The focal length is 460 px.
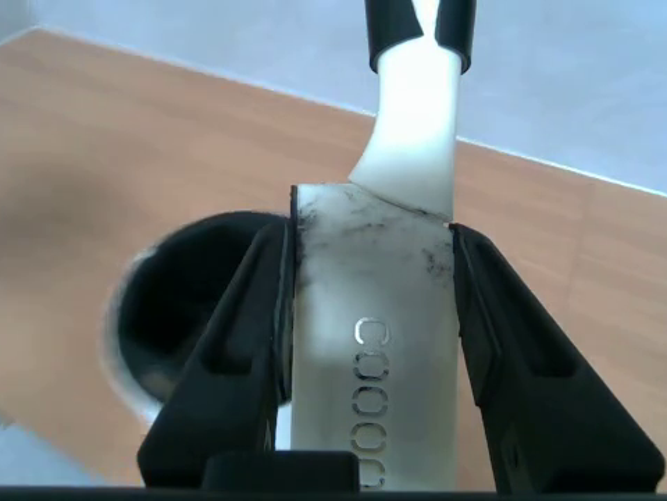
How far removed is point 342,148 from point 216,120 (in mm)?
240

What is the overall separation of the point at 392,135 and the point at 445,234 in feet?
0.11

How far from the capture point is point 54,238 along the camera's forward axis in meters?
0.61

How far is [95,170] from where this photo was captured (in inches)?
27.77

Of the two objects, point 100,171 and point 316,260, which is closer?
point 316,260

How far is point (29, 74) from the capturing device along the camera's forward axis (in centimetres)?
92.6

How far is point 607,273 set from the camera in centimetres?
54.1

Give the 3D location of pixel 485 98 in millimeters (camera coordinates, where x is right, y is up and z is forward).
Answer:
(206, 205, 607)

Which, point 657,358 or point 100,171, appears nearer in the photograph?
point 657,358

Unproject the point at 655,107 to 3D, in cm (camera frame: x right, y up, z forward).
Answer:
(37.2, 16.5, 51.5)

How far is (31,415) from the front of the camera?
44.3 centimetres

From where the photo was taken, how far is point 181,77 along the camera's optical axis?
86.1 centimetres

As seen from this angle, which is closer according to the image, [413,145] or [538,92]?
[413,145]

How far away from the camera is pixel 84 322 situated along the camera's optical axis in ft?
1.69

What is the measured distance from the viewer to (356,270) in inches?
5.05

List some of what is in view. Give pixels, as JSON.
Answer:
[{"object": "flat matte blade", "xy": [375, 350]}]

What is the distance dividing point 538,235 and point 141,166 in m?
0.59

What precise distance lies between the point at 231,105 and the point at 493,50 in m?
0.45
